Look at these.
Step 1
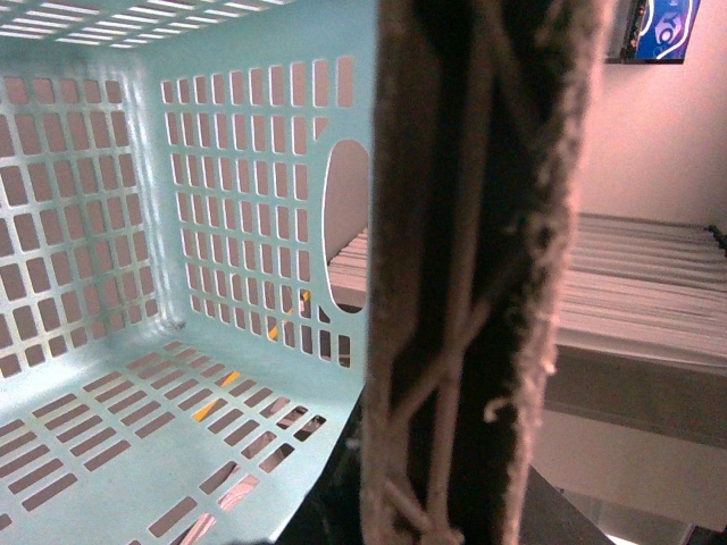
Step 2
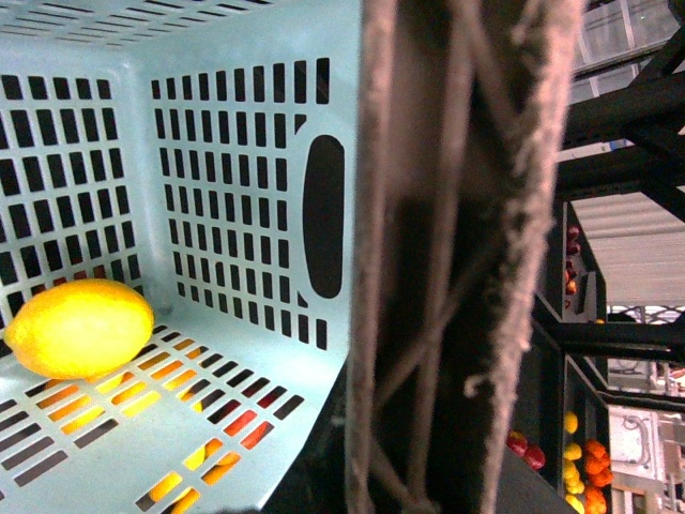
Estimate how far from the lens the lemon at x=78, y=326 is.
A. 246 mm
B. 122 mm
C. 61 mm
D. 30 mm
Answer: A
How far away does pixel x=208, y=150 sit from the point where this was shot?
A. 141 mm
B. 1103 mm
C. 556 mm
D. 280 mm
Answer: D
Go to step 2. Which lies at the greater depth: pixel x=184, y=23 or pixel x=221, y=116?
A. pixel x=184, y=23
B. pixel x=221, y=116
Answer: B
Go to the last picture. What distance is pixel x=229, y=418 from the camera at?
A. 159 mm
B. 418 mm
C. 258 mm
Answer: C
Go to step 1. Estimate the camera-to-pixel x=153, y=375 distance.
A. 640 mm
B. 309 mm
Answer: B
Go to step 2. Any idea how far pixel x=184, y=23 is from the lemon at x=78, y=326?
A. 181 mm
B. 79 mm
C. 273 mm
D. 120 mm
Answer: A
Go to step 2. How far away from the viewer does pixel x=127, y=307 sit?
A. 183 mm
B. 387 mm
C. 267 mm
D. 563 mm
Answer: C
